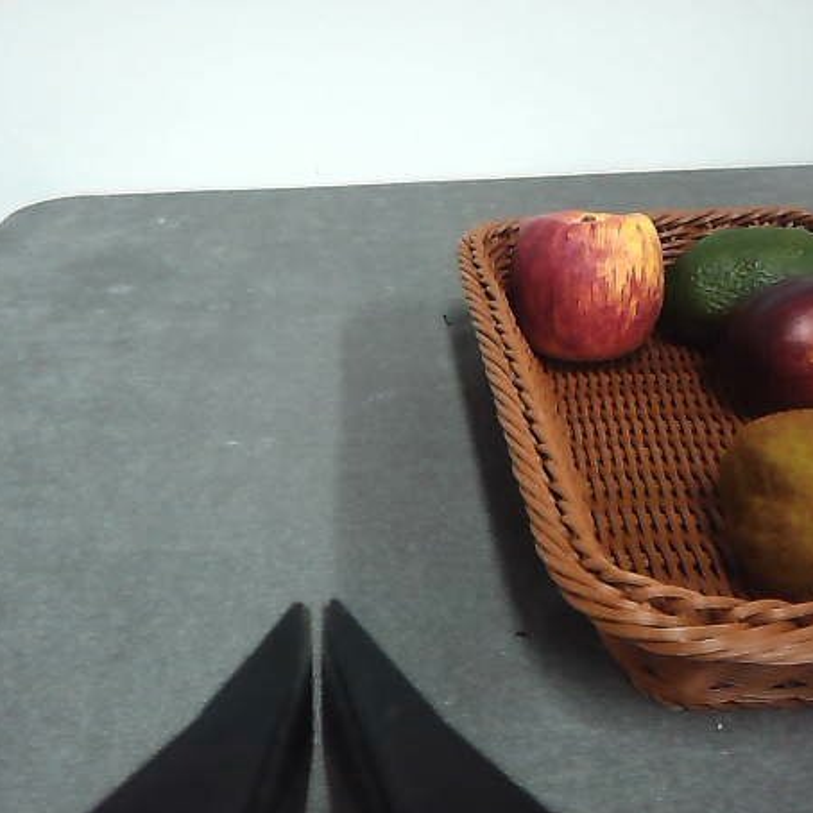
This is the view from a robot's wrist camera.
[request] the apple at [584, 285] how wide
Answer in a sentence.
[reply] I'd say 68 millimeters.
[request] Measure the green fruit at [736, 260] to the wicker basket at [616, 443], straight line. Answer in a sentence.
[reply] They're about 114 millimeters apart.
